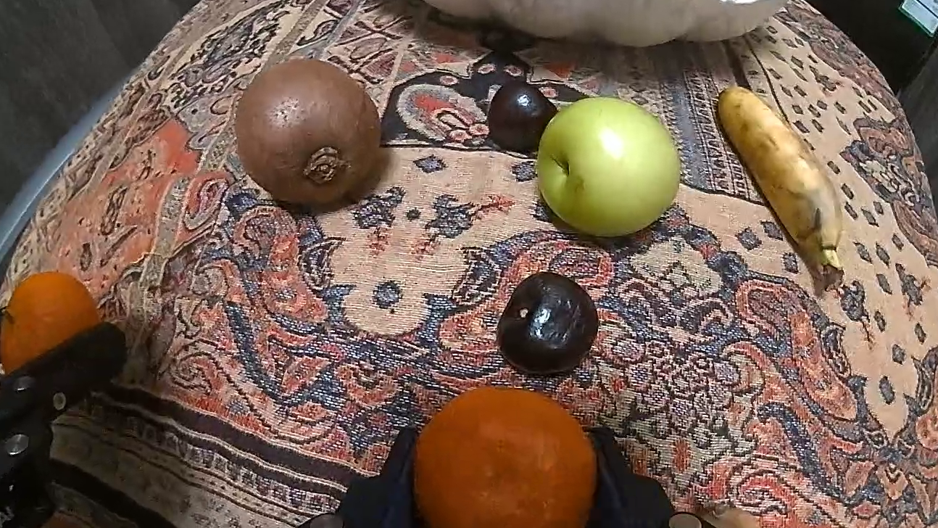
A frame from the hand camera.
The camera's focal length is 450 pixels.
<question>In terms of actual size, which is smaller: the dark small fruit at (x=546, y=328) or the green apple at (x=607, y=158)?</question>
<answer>the dark small fruit</answer>
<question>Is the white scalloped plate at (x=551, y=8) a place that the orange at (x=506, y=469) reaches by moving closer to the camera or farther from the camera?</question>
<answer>farther</answer>
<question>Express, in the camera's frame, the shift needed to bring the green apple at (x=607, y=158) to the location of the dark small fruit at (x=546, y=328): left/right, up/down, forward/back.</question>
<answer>left 1.9 centimeters, down 5.1 centimeters and back 0.3 centimeters</answer>
